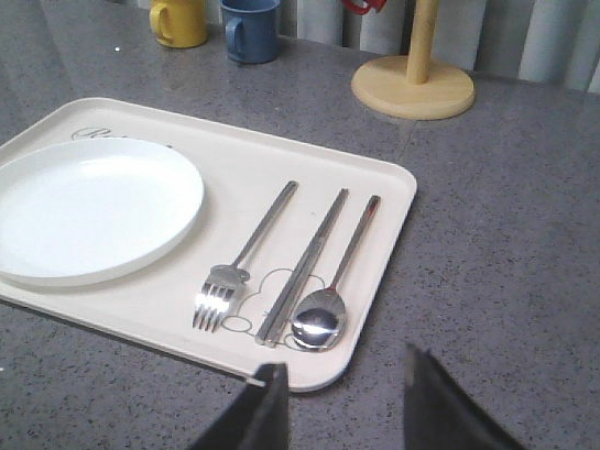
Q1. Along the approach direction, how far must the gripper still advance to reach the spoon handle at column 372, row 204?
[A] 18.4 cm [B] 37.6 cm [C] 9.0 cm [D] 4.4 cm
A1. [B] 37.6 cm

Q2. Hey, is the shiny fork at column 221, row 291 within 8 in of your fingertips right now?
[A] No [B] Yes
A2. [A] No

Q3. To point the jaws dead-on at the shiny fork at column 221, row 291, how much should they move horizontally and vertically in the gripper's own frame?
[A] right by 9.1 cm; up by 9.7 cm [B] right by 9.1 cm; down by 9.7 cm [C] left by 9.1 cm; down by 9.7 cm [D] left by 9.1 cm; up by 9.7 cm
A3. [C] left by 9.1 cm; down by 9.7 cm

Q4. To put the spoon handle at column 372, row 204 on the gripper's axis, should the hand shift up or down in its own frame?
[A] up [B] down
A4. [B] down

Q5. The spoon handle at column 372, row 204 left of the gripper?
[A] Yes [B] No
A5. [B] No

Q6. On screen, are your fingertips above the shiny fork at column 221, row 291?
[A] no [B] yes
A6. [A] no

